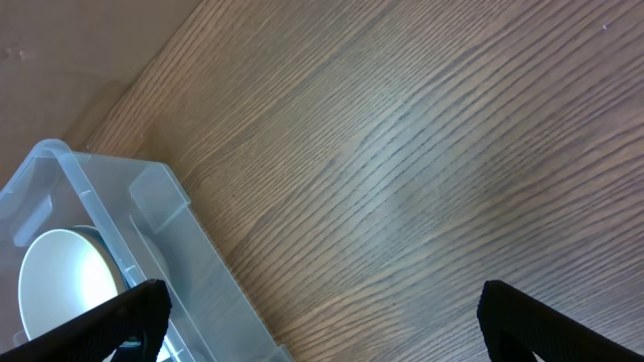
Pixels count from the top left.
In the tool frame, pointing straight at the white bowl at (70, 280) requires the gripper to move down.
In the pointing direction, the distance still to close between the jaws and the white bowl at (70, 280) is 22.8cm.
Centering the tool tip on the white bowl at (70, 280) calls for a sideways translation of 29.9cm left.
